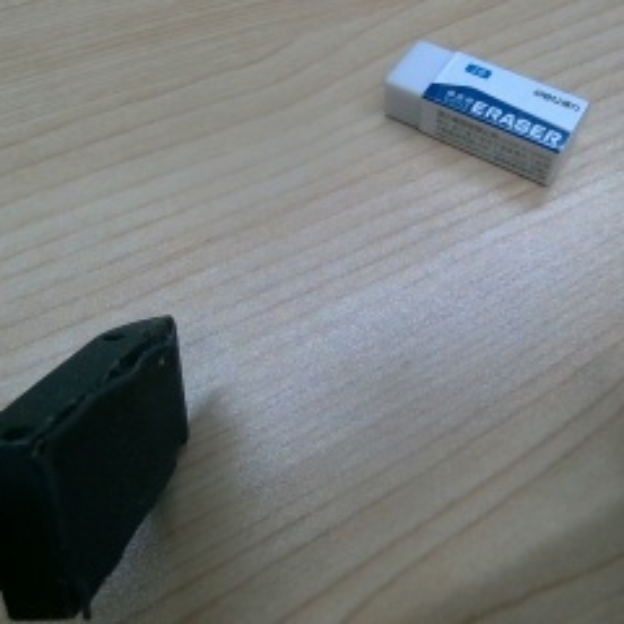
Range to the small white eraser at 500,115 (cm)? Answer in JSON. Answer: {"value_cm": 12.1}
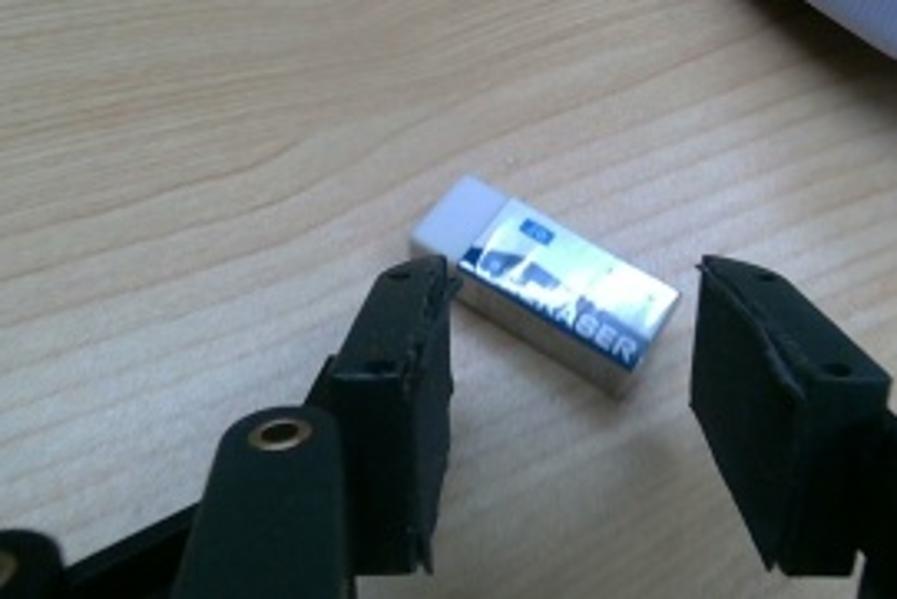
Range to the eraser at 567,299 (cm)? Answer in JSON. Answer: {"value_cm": 11.4}
